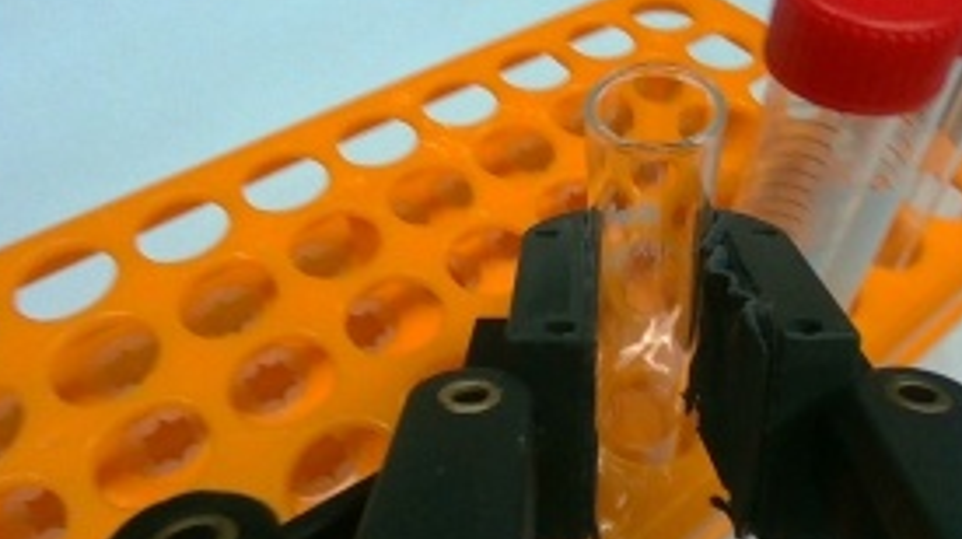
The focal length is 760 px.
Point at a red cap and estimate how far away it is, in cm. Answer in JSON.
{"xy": [869, 26], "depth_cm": 7.6}
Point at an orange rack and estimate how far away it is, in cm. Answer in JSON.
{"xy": [183, 348], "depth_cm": 13.6}
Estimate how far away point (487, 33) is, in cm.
28.4
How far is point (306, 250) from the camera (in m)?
0.155
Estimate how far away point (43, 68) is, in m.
0.260
